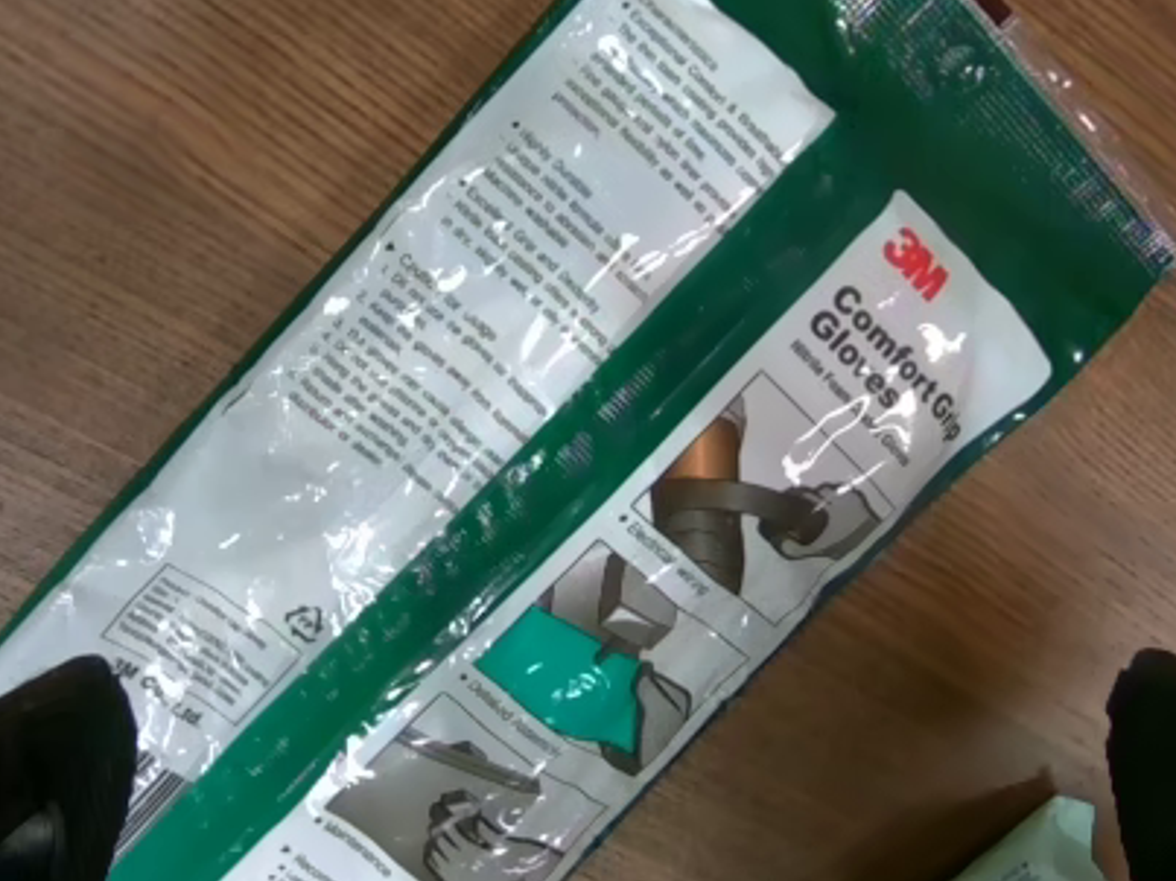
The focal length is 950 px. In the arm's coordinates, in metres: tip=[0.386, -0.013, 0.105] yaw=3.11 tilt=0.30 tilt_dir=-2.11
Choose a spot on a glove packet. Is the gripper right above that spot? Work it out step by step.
Glove packet: pixel (567, 404)
Going straight down, the gripper lands at: (552, 443)
Gap right in the picture ≈ 0.003 m
Gap up in the picture ≈ 0.008 m
Picture right, in the arm's axes = (cos(yaw), sin(yaw)) = (cos(3.11), sin(3.11)) = (-1.000, 0.032)
Picture up, in the arm's axes = (-sin(yaw), cos(yaw)) = (-0.032, -1.000)
Move = gap right × picture right + gap up × picture up = 0.003 × (-1.000, 0.032) + 0.008 × (-0.032, -1.000) = (-0.003, -0.008) m
Goal = tip + move = (0.386, -0.013) + (-0.003, -0.008) = (0.383, -0.021) m
Length of the move = √((-0.003)² + (-0.008)²) = 0.009 m
Lined up (within 0.02 m)? 0.009 < 0.02, so yes
